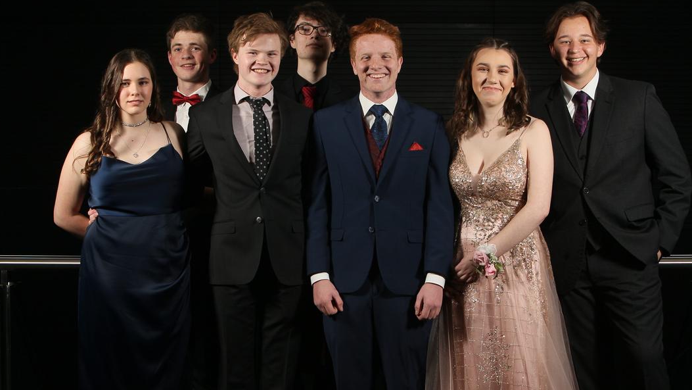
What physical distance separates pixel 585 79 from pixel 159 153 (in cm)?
175

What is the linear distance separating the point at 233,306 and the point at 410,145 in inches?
35.3

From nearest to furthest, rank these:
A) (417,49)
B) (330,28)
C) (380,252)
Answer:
(380,252), (330,28), (417,49)

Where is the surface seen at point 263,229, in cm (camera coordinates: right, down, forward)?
(-31, 13, 273)

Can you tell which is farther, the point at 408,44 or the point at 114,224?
the point at 408,44

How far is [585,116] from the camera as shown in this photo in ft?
9.84

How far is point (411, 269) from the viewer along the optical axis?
2.63m

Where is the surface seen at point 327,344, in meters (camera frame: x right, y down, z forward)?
(-0.07, 0.56, 2.73)

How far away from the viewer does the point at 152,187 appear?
2.76 metres

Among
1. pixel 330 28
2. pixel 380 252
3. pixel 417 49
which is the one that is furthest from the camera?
pixel 417 49

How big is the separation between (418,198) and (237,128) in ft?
2.48

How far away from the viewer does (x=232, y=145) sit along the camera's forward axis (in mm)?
2767

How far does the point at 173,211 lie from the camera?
9.25 feet

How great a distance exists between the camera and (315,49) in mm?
3510

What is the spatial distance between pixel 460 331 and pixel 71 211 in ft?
5.13

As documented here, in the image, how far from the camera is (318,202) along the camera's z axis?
2.72m

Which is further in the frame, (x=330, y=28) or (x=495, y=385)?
(x=330, y=28)

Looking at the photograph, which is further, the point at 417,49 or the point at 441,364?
the point at 417,49

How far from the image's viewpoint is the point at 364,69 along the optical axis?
2.71m

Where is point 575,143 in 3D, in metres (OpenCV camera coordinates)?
(0.93, -0.21, 2.96)

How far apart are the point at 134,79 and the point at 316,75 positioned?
98 centimetres

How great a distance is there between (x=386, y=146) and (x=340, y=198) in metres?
0.26

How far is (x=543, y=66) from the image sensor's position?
19.0 feet
